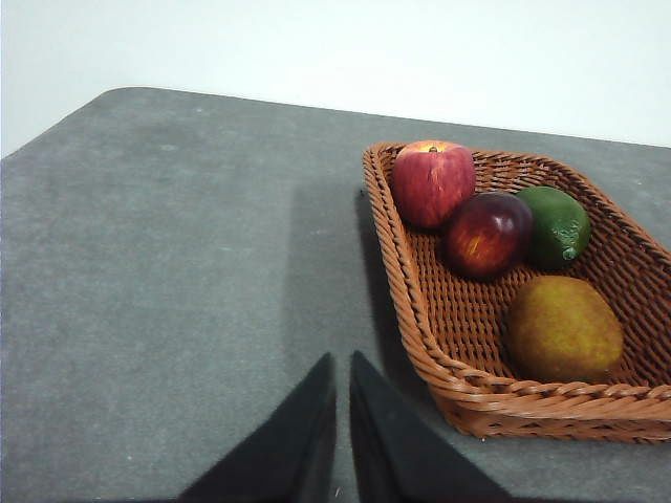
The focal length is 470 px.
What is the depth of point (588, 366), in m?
0.244
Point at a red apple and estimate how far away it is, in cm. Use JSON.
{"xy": [434, 172], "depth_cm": 36.9}
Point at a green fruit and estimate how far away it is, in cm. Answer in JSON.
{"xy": [562, 230], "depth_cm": 35.0}
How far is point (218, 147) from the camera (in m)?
0.536
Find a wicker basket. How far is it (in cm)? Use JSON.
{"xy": [451, 314], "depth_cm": 31.8}
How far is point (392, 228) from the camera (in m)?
0.302
